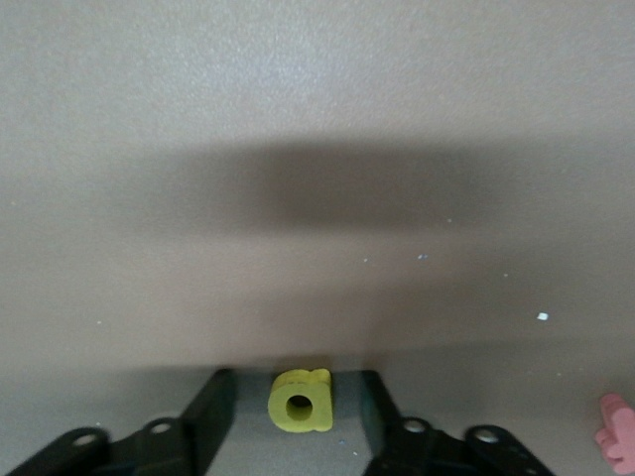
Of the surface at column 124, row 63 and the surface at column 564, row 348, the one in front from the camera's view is the surface at column 124, row 63.
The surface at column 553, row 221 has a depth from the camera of 5.3 inches.
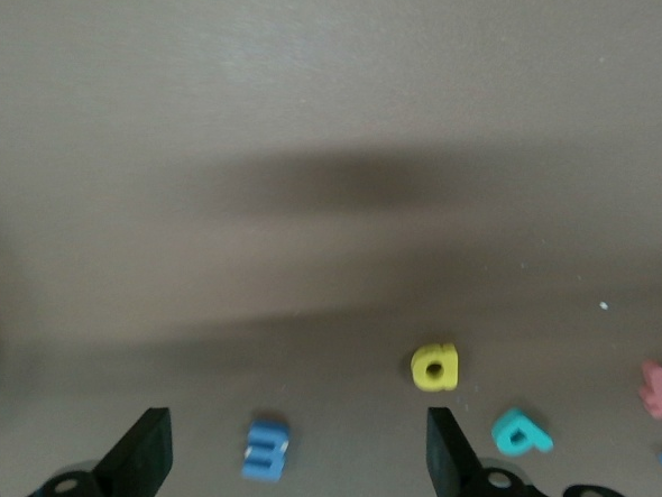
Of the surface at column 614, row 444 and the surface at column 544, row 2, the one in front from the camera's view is the surface at column 544, row 2.
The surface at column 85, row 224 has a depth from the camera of 8.6 inches.
